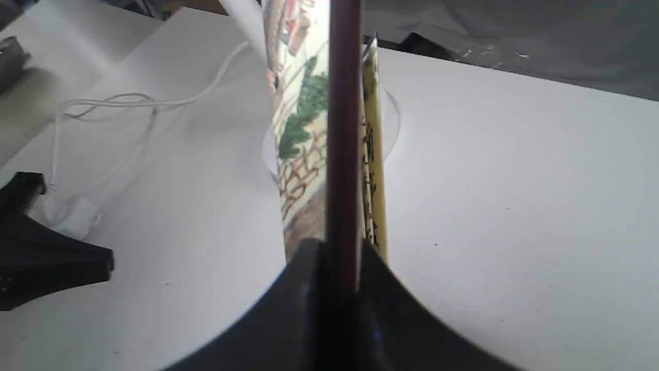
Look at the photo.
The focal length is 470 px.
Query: How far apart are the surface at (616,294) and the surface at (225,131) in real space, point to point?
a) 34.3cm b) 24.4cm c) 48.1cm
Result: c) 48.1cm
Query: Given the surface at (157,312) and the surface at (225,131), return the one closer to the camera.
a) the surface at (157,312) b) the surface at (225,131)
Result: a) the surface at (157,312)
Query: How far off is the surface at (616,294) from whoever took this picture?
a) 56.2cm b) 14.3cm c) 7.2cm d) 28.4cm
Result: d) 28.4cm
